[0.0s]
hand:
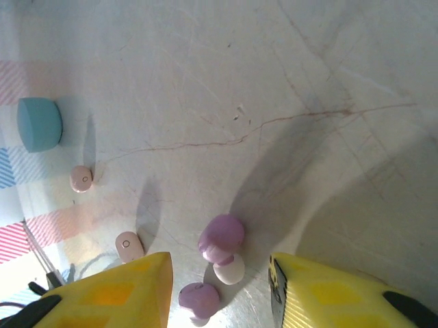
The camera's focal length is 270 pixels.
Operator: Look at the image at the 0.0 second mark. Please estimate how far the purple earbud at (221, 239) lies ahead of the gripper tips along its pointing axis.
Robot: 7 mm
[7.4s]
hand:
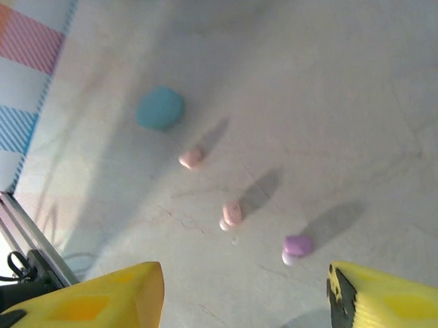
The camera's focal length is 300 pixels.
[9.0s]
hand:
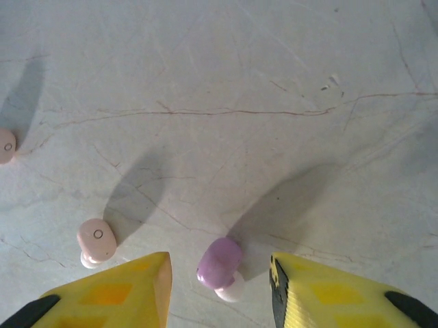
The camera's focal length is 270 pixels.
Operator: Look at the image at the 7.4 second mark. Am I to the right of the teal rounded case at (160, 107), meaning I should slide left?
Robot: yes
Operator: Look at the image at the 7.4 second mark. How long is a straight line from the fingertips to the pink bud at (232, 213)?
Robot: 167 mm
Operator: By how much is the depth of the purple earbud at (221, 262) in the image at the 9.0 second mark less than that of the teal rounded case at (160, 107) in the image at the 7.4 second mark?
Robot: 213 mm
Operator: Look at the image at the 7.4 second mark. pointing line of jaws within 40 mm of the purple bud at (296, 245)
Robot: no
